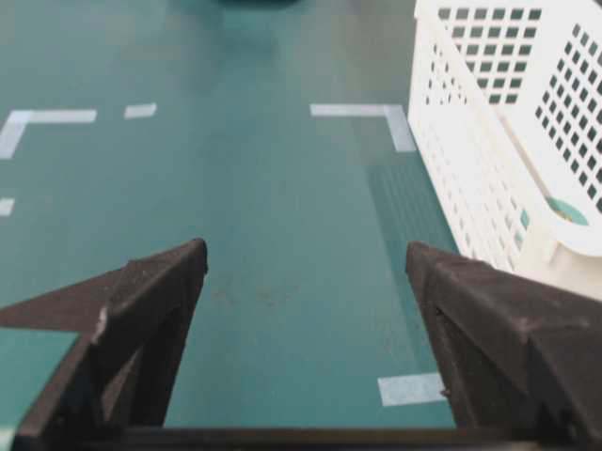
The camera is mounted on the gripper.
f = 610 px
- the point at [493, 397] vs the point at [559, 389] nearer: point at [559, 389]
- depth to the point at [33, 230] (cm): 43.3
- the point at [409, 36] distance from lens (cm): 68.1
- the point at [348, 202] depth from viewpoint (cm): 47.2
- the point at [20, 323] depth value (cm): 9.0
